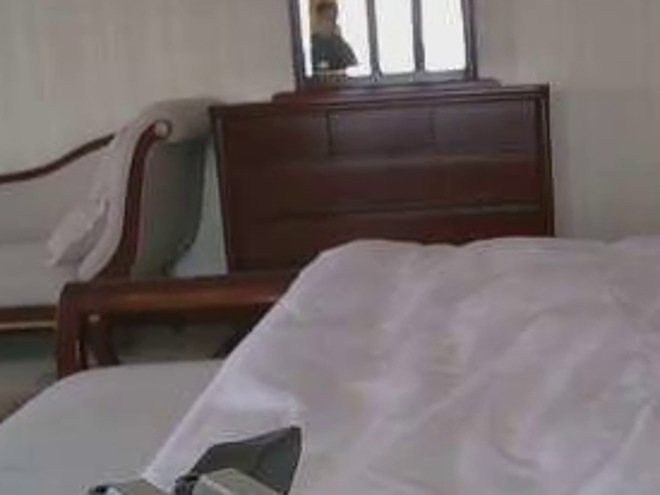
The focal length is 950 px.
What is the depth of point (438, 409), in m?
0.913
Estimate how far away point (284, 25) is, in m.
3.648
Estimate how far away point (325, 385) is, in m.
1.012
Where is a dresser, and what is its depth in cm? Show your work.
Position in the image: (433, 167)
Opposite edges: (219, 187), (551, 155)
Size in the image = sqrt((551 - 219)^2 + (187 - 155)^2) = 334 px
Real size ≈ 115.4 cm
Depth = focal length * real size / size in the image = 950 * 115.4 / 334 = 328.2 cm
